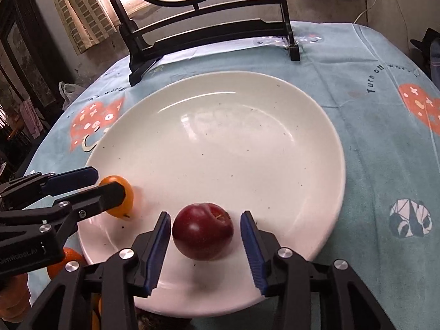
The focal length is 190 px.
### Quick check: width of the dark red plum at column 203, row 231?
3.8 centimeters

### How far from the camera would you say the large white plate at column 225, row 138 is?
19.8 centimeters

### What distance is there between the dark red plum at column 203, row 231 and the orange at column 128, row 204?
8.6 centimeters

